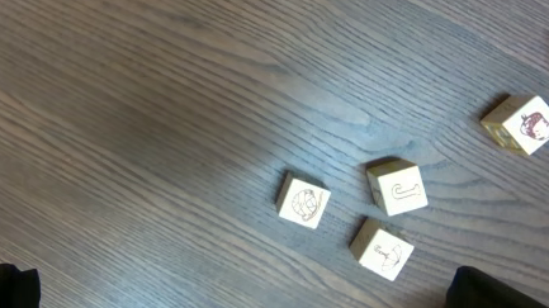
### left or right of the gripper, the red drawing at column 535, row 128?
Right.

### How should I move, left or right, to get my gripper in line with the small wooden cube at column 394, row 176?
Right.

### How much farther forward along the approach axis is the red drawing at column 535, row 128 than the fingertips in centimetres? Roughly is fine.
19cm.

### how far away is the small wooden cube at column 394, row 176 from the camera in this shot
I need it in centimetres. Roughly is fine.
29cm.

